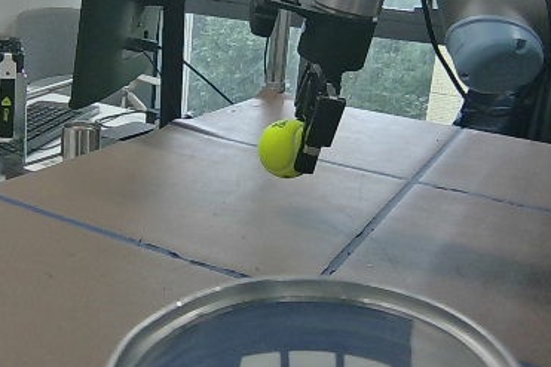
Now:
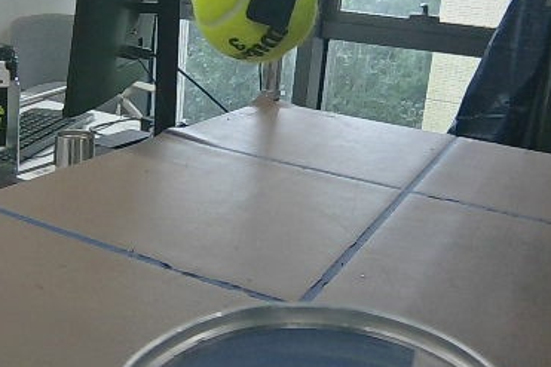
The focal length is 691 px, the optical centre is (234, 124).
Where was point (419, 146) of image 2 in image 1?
[425, 137]
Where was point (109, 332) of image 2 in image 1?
[118, 319]
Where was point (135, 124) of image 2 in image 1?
[141, 116]
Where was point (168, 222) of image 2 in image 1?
[175, 212]
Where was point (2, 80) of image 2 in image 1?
[9, 72]
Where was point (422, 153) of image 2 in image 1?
[428, 144]
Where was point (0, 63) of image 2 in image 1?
[7, 55]
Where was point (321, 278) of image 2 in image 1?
[328, 267]
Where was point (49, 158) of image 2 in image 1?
[57, 149]
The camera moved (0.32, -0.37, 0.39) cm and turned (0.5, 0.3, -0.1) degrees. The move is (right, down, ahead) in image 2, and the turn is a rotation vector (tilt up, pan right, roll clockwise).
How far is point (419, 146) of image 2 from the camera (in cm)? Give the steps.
Match in image 1: (425, 137)
Lens distortion: small
Without the rotation = (425, 137) rotated by (-0.5, -0.3, 0.1) degrees = (421, 143)
Shift in y = 143 − 146 = -3 px, too small to triangulate
Estimated depth ≈ 120.9 cm
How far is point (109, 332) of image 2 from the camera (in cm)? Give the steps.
Match in image 1: (118, 319)
Lens distortion: small
Without the rotation = (118, 319) rotated by (-0.5, -0.3, 0.1) degrees = (114, 325)
Shift in y = 325 − 332 = -7 px, too small to triangulate
Estimated depth ≈ 53.2 cm
